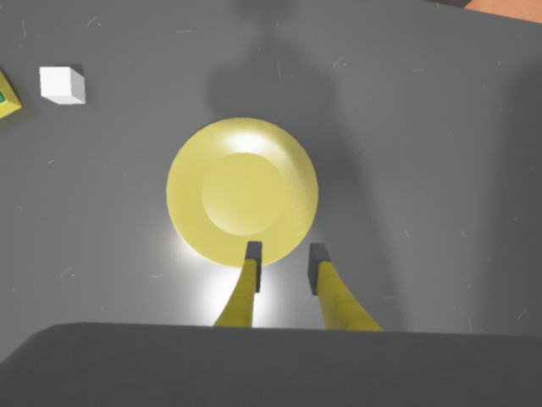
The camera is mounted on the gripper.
[request] What's the distance to the plate at (241, 192) from the camera position in cm? No need to be exact.
[reply] Depth: 43 cm.
[request] Depth of the block at (62, 85) from the viewer in cm? No need to be exact.
[reply] 38 cm.
[request] depth of the spot at (301, 199)
Report lengths in cm. No need to be exact.
[reply] Depth: 43 cm.
[request] Depth of the spot at (302, 258) from the viewer in cm? No need to be exact.
[reply] Its depth is about 45 cm.
[request] Are the camera and the spot at (503, 63) separated by more than 80 cm? Answer yes or no.
[reply] no
